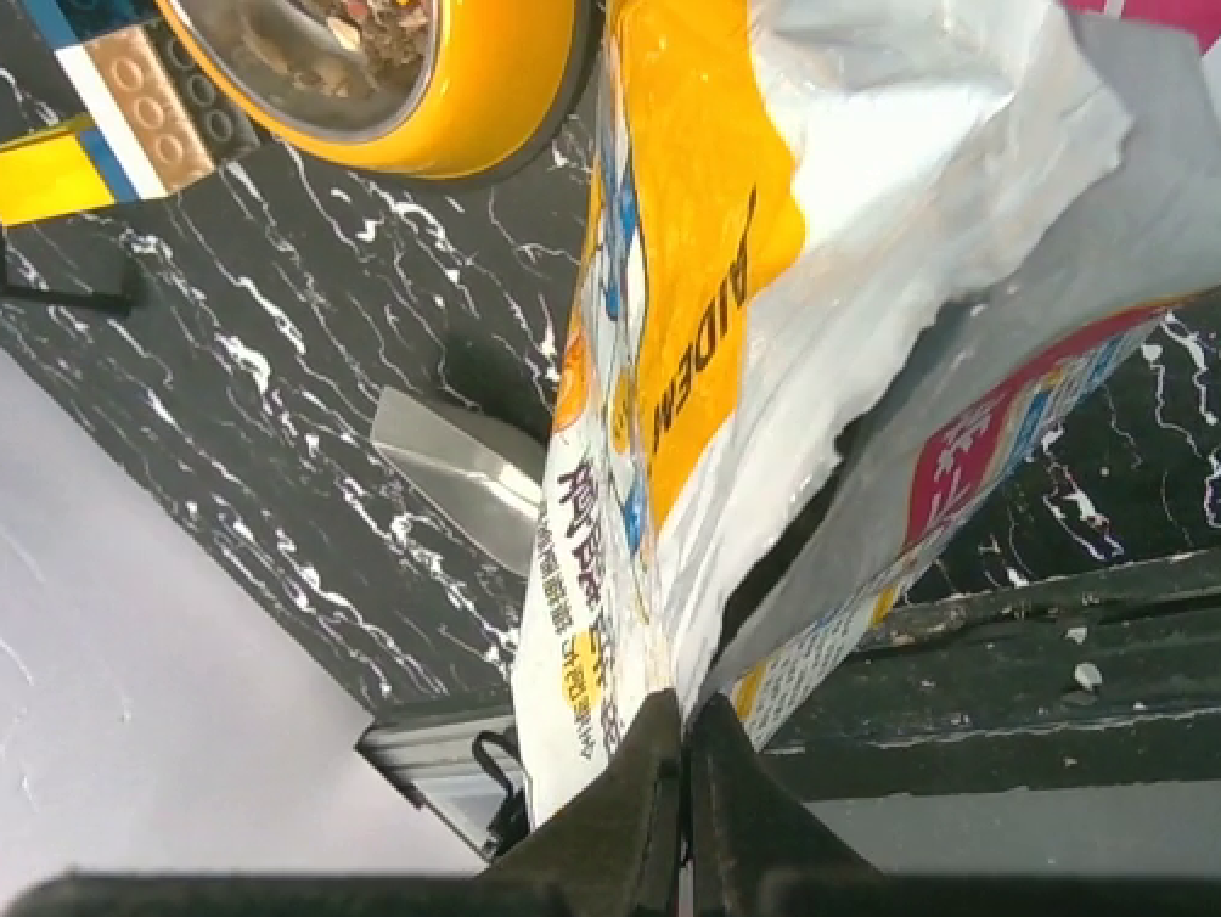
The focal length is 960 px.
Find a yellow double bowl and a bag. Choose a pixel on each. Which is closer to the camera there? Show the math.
Yellow double bowl: pixel (468, 110), depth ≈ 37.5 cm
Bag: pixel (896, 220), depth ≈ 9.9 cm
Compare the depths: 9.9 < 37.5
Closer to the camera: bag
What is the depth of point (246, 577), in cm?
79.0
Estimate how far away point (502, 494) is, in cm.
57.0
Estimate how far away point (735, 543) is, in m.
0.110
